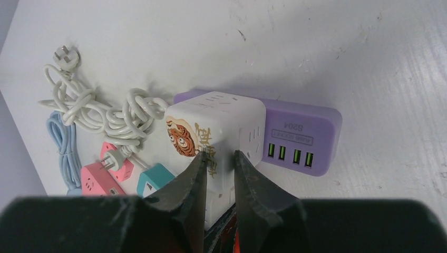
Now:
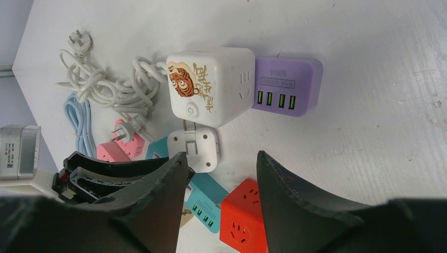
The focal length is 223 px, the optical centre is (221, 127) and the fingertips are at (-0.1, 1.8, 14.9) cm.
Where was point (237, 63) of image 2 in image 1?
[245, 121]
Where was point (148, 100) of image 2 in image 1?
[141, 133]
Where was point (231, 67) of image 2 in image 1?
[239, 128]
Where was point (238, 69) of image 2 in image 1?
[247, 128]
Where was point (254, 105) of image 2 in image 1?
[264, 157]
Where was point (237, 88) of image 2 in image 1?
[245, 148]
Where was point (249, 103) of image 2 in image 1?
[258, 157]
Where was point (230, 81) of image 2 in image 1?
[237, 144]
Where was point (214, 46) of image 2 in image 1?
[214, 91]
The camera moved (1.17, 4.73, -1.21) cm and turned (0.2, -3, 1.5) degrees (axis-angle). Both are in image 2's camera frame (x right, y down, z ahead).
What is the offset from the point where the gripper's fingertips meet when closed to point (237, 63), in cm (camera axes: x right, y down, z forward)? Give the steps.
Match in image 1: (245, 121)
Lens distortion: small
Corrected for the turn = (245, 121) rotated by (-0.2, 3, -1.5) degrees = (257, 121)
Parallax in y = 121 − 63 = 58 px
Pixels from centre = 121 − 127 = -6 px
Depth = (focal length × move down − pixels from centre × move ahead) ÷ parallax = (223 × 4.73 − (-6) × (-1.21)) ÷ 58 = (1054.79 − 7.26) ÷ 58 = 1047.53 ÷ 58 = 18.1 cm
Right of the camera = (x − centre x) × depth ÷ focal length = (237 − 221) × 18.1 ÷ 223 = 1.3 cm
Down from the camera = (y − centre y) × depth ÷ focal length = (63 − 127) × 18.1 ÷ 223 = -5.2 cm
From the fingertips = (right, down, depth) − fingertips = (1.3, -5.2, 18.1) − (-0.1, 1.8, 14.9) = (1.4, -7.0, 3.2) cm
Is that point where the fingertips would close? no
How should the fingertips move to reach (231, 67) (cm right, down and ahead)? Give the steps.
Match in image 1: (239, 128)
Lens distortion: small
Corrected for the turn = (239, 128) rotated by (-0.2, 3, -1.5) degrees = (251, 128)
Parallax in y = 128 − 67 = 61 px
Pixels from centre = 128 − 127 = 1 px
Depth = (focal length × move down − pixels from centre × move ahead) ÷ parallax = (223 × 4.73 − 1 × (-1.21)) ÷ 61 = (1054.79 − (-1.21)) ÷ 61 = 1056 ÷ 61 = 17.3 cm
Right of the camera = (x − centre x) × depth ÷ focal length = (231 − 221) × 17.3 ÷ 223 = 0.8 cm
Down from the camera = (y − centre y) × depth ÷ focal length = (67 − 127) × 17.3 ÷ 223 = -4.7 cm
From the fingertips = (right, down, depth) − fingertips = (0.8, -4.7, 17.3) − (-0.1, 1.8, 14.9) = (0.9, -6.5, 2.4) cm
Is that point where the fingertips would close? no
